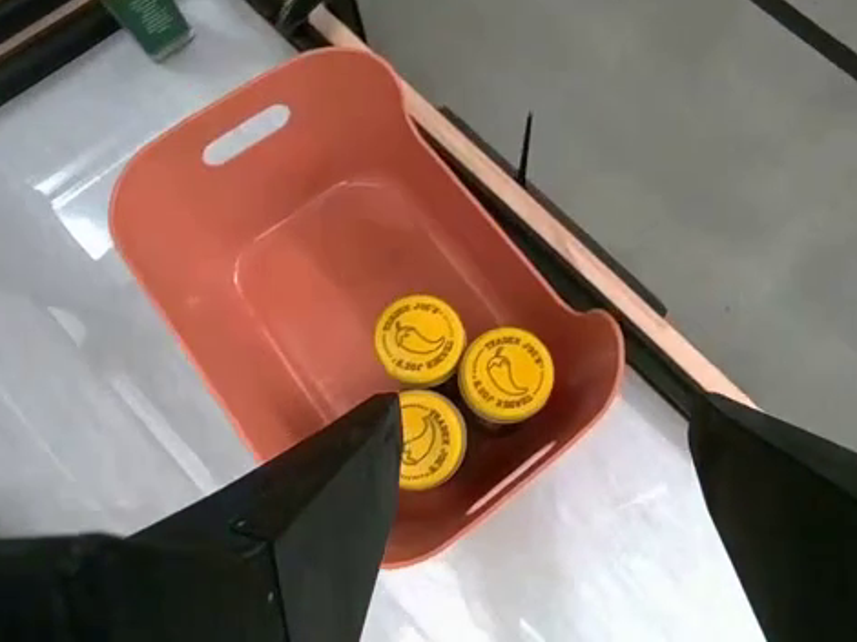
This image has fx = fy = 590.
[request] If the orange bin at pixel 278,238 gets towed away from the middle of the image, which side goes first, left or right?
[reply] left
[request] To extend this photo's scene beyond the yellow-capped spice jar at pixel 433,420, continuing away from the gripper, should I add canvas on the left or right edge?
[reply] left
[request] Is the pixel column number of the orange bin at pixel 278,238 lower than that of the image's centre column?
[reply] yes
